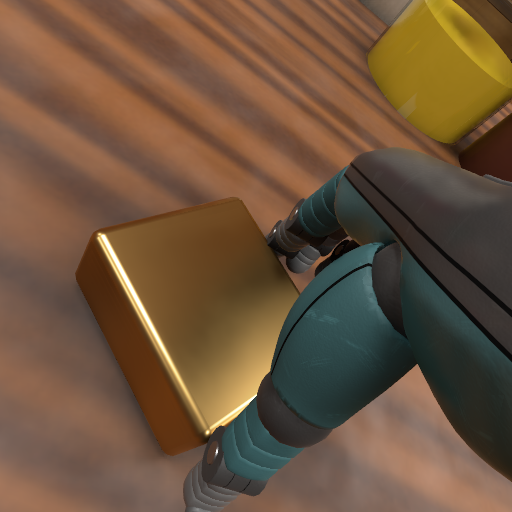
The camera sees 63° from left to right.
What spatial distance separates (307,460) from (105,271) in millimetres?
131

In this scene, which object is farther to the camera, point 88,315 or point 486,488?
point 486,488

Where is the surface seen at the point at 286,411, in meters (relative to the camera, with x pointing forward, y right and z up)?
(0.106, 0.008, -0.039)

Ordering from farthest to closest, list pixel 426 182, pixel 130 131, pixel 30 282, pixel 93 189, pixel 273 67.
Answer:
pixel 273 67 → pixel 130 131 → pixel 93 189 → pixel 30 282 → pixel 426 182

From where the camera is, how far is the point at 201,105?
293 millimetres

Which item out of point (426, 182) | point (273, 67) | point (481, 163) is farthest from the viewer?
point (481, 163)

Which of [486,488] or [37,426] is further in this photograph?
[486,488]

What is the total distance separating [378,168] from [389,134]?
1.129 feet

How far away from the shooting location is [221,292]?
0.572 ft

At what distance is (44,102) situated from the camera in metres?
0.226

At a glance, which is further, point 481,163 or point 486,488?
point 481,163

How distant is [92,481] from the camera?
0.154 metres

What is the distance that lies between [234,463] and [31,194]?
0.153 meters

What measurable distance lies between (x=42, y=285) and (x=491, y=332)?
0.564 feet

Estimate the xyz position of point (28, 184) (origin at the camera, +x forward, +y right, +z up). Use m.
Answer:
(0.198, -0.107, 0.034)

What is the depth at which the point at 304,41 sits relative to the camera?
43.1 cm

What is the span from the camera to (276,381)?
0.106 m

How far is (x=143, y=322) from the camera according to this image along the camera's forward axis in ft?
0.498

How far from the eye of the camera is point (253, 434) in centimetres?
11.5

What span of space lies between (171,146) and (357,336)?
20.4 cm

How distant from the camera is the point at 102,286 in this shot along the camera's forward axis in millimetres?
164

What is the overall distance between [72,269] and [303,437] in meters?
0.131

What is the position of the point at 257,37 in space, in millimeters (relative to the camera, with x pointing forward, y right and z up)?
(383, 1, 199)
